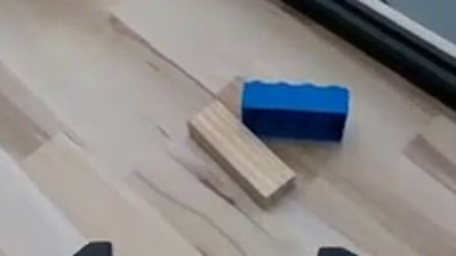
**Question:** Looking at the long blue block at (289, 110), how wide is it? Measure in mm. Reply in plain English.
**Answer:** The breadth of the long blue block at (289, 110) is about 34 mm.

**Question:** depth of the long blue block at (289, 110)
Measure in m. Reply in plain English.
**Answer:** The camera sees the long blue block at (289, 110) at a depth of 0.379 m.

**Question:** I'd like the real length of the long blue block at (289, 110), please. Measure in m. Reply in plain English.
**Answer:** The estimate for the length of the long blue block at (289, 110) is 0.063 m.

